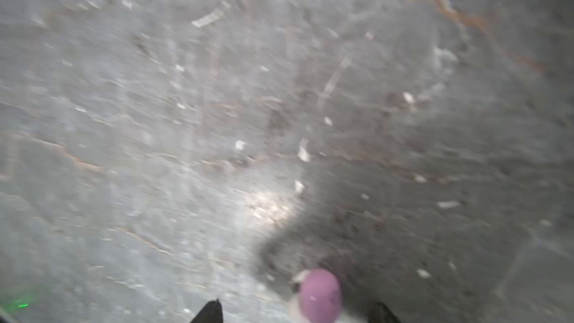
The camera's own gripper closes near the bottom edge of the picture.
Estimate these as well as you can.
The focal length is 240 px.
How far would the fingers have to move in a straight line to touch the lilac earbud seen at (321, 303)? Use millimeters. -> 10 millimeters
